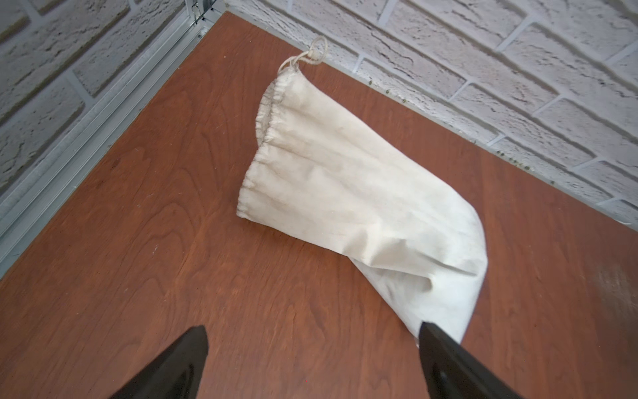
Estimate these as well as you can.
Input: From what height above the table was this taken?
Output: Roughly 26 cm.
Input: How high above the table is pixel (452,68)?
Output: Roughly 6 cm.
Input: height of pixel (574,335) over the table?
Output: Roughly 0 cm.
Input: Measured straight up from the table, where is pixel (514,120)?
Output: Roughly 4 cm.
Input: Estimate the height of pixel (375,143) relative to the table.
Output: Roughly 9 cm.
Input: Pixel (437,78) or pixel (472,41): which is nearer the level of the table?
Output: Pixel (437,78).
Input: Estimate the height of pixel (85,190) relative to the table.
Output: Roughly 0 cm.
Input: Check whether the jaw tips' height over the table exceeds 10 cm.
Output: Yes.
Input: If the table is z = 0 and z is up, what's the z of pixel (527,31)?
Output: Roughly 14 cm.
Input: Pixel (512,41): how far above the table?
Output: Roughly 13 cm.
